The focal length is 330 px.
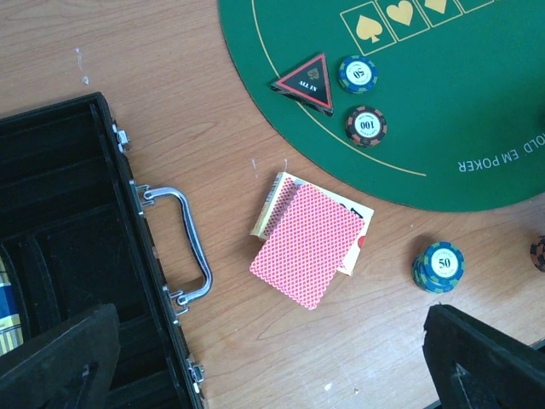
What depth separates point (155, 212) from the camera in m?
0.309

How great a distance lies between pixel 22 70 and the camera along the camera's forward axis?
0.319m

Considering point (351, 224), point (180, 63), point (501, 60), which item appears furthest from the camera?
point (501, 60)

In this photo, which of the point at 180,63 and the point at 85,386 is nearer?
the point at 85,386

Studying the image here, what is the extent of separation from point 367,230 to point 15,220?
32.0cm

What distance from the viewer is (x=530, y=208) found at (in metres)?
0.346

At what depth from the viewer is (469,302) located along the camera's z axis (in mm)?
324

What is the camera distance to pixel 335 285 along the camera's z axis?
31.5cm

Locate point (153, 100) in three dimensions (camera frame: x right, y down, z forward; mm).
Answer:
(-114, -104, 327)

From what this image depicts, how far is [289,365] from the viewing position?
0.982ft

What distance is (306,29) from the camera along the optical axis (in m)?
0.353

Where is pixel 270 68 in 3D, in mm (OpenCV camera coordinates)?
(1, -142, 342)

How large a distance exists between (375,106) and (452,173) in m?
0.106

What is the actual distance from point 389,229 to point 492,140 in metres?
0.154

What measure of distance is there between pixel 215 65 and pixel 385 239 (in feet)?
0.802

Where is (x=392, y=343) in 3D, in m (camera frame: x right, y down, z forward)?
(0.115, 0.129, 0.311)

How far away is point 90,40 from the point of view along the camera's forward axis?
33.0cm

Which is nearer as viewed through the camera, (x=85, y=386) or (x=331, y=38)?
(x=85, y=386)

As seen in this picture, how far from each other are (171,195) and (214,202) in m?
0.040

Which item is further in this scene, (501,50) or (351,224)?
(501,50)

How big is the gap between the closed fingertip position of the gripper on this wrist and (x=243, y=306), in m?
0.218

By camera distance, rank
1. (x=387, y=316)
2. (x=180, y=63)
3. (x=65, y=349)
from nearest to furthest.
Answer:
(x=65, y=349), (x=387, y=316), (x=180, y=63)

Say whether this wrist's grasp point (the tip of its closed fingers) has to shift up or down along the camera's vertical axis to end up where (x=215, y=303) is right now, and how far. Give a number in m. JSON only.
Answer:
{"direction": "down", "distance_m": 0.054}

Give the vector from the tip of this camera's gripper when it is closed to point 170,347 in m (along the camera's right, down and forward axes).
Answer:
(-0.078, 0.077, 0.166)

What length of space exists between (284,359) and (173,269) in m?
0.129

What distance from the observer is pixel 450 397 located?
0.082m

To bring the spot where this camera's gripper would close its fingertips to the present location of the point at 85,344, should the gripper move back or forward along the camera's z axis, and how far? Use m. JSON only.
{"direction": "back", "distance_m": 0.017}
